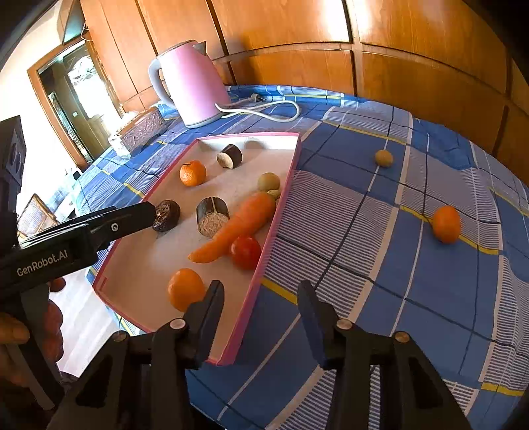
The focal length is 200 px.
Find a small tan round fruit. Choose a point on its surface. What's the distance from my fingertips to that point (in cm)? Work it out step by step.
Where the fingertips would meet: pixel (262, 286), depth: about 12.9 cm
Small tan round fruit: pixel (268, 181), depth: about 22.4 cm
Forward = object depth - fingertip depth = 22.4 - 12.9 = 9.5 cm
Right of the fingertips: about 0.9 cm
Down from the fingertips: about -9.2 cm
Distance = sqrt(forward^2 + right^2 + down^2) = sqrt(9.5^2 + 0.9^2 + (-9.2)^2) = 13.3 cm
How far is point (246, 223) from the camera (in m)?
0.194
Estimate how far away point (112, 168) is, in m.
0.508
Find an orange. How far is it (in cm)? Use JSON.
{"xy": [186, 288], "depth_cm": 15.4}
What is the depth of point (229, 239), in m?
0.188
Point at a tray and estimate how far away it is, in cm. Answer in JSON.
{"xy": [131, 281], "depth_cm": 20.5}
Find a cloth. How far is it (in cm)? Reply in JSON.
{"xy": [355, 233], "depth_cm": 18.9}
